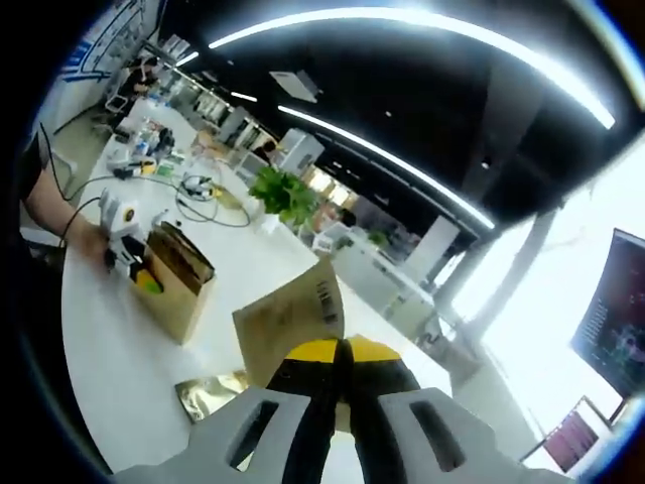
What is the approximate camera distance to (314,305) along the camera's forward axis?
0.436 feet

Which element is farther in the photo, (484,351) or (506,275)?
(506,275)

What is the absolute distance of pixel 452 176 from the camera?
3.404 metres

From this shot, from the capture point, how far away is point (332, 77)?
9.271ft

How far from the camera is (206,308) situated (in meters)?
0.378

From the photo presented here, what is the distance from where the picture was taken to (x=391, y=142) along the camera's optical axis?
383.0 cm

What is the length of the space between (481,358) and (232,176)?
8.443 ft

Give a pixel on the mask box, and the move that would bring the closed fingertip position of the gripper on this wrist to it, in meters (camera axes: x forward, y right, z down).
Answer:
(179, 280), offset (0.107, -0.235, -0.001)

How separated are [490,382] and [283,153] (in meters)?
5.923

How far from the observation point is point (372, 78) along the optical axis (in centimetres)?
237.1

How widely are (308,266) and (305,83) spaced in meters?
3.732

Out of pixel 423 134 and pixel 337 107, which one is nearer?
pixel 423 134

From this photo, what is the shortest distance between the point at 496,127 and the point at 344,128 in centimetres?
348.0

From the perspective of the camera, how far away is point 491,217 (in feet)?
11.452

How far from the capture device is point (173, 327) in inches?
9.89

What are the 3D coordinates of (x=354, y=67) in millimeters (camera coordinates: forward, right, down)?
(2320, 206, -2515)

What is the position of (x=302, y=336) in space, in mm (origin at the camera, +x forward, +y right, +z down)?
(131, -24, 63)

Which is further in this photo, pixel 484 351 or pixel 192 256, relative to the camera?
pixel 484 351
